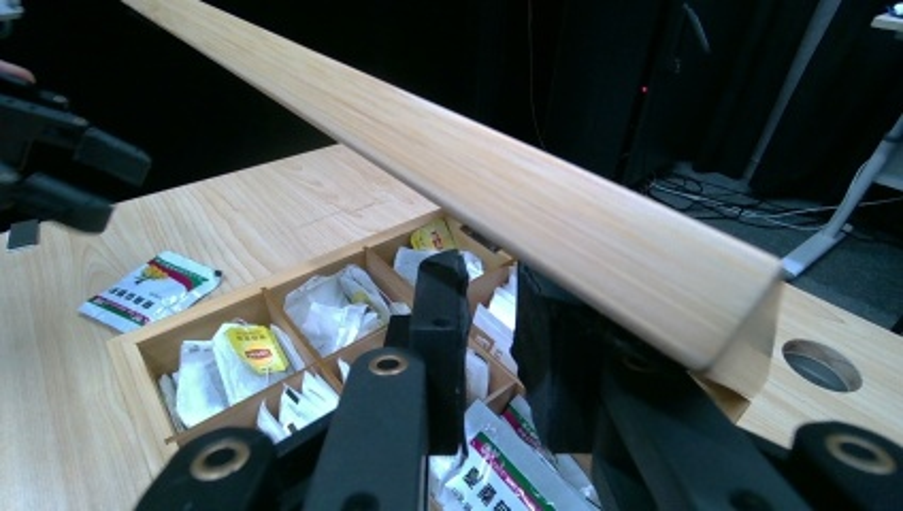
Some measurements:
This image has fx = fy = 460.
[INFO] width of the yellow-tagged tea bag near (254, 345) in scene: 0.021 meters
